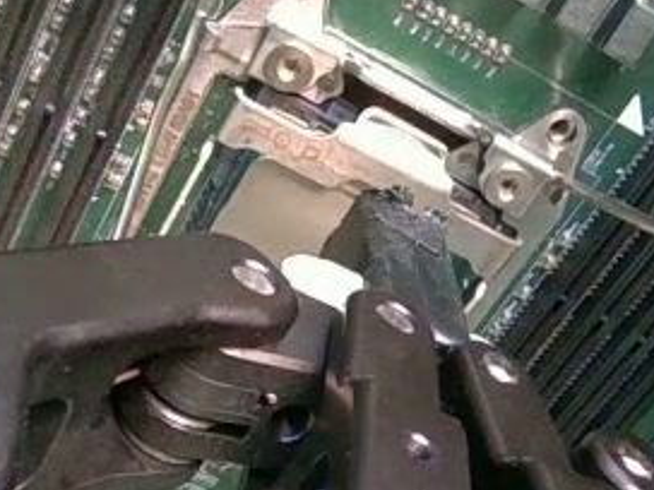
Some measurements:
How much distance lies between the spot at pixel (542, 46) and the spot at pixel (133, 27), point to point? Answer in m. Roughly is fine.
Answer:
0.07
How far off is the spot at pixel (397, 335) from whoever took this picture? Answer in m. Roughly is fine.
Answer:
0.11
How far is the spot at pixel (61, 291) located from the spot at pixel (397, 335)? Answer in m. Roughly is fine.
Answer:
0.04
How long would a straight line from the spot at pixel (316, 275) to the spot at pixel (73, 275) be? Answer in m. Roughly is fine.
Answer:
0.05
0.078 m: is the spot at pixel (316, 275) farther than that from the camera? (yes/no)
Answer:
Yes.
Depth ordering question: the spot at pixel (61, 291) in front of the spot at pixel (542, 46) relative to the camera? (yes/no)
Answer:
Yes.
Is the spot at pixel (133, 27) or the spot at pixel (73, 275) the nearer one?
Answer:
spot at pixel (73, 275)
